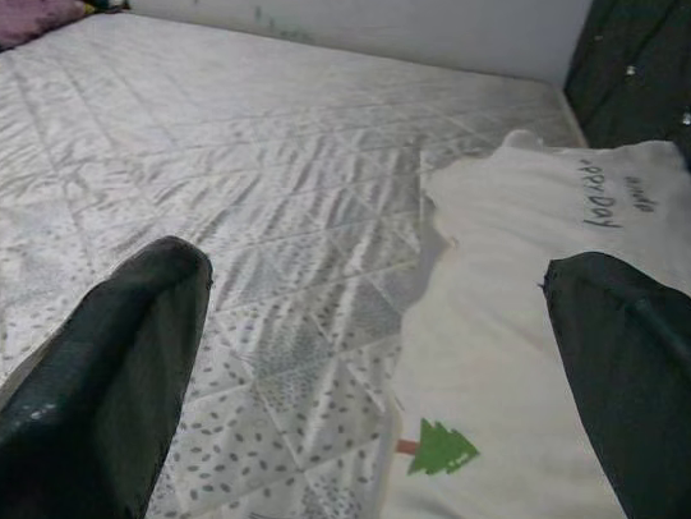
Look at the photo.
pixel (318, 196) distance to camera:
79.7 centimetres
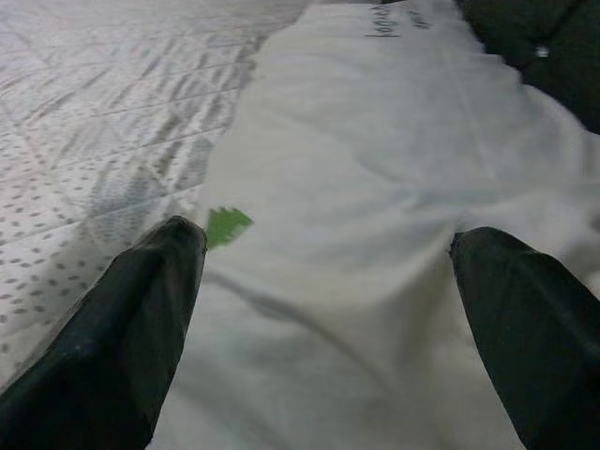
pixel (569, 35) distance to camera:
35.0 centimetres
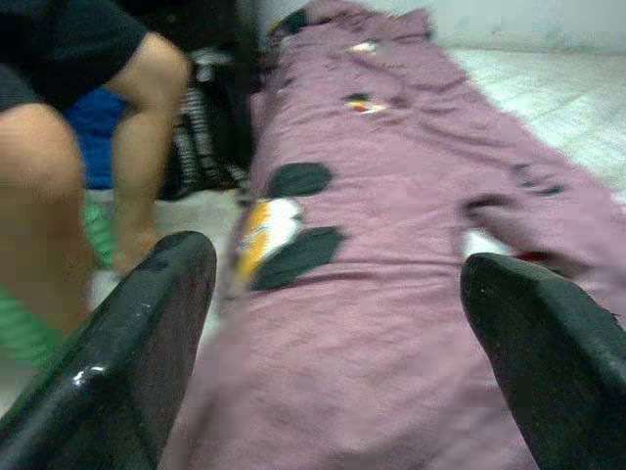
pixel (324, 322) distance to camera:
28.6 centimetres
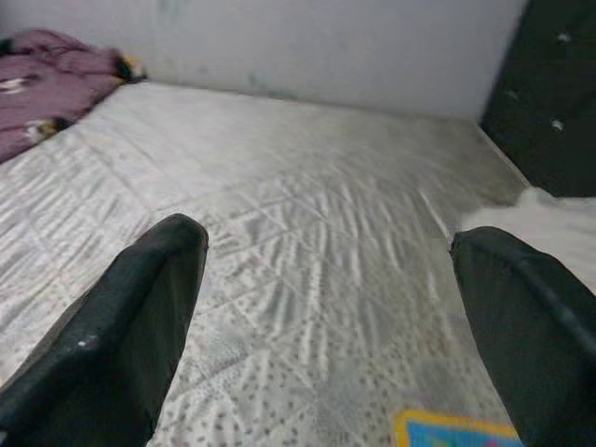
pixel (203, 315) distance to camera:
57.8 centimetres
